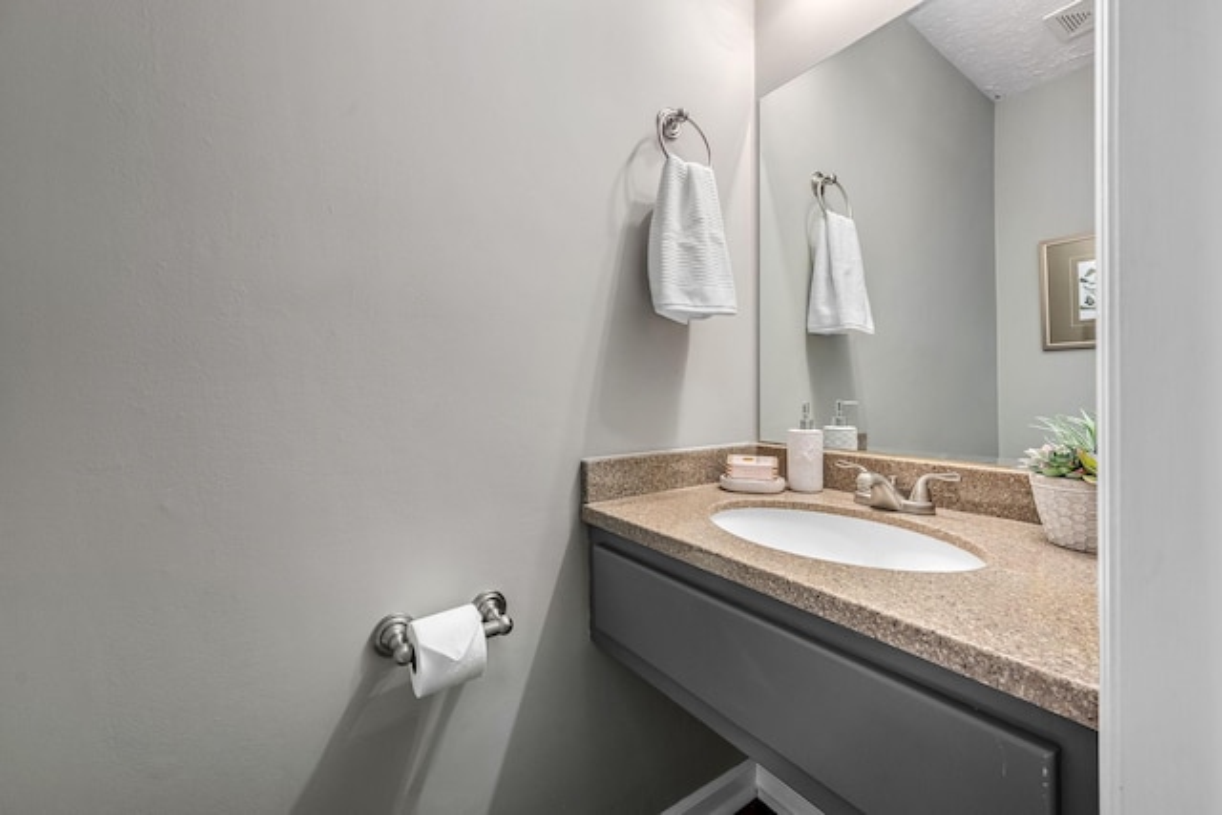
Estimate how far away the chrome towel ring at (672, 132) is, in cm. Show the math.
Edges: (657, 139), (708, 139)
Physical span ≈ 12.2 cm
Apparent span = 708 - 657 = 51 px
Focal length ≈ 510 px
Depth = focal length × physical span / apparent span = 510 × 12.2 / 51 = 122.0 cm
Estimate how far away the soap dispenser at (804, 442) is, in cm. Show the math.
Edges: (805, 402), (805, 493)
Physical span ≈ 21.8 cm
Apparent span = 493 - 402 = 91 px
Depth = focal length × physical span / apparent span = 510 × 21.8 / 91 = 122.2 cm
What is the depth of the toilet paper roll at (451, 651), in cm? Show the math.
Edges: (409, 667), (487, 645)
Physical span ≈ 13.2 cm
Apparent span = √((487 - 409)² + (667 - 645)²) = 81 px
Depth = focal length × physical span / apparent span = 510 × 13.2 / 81 = 83.1 cm
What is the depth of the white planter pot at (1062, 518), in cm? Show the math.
Edges: (1063, 478), (1063, 548)
Physical span ≈ 10.6 cm
Apparent span = 548 - 478 = 70 px
Depth = focal length × physical span / apparent span = 510 × 10.6 / 70 = 77.2 cm
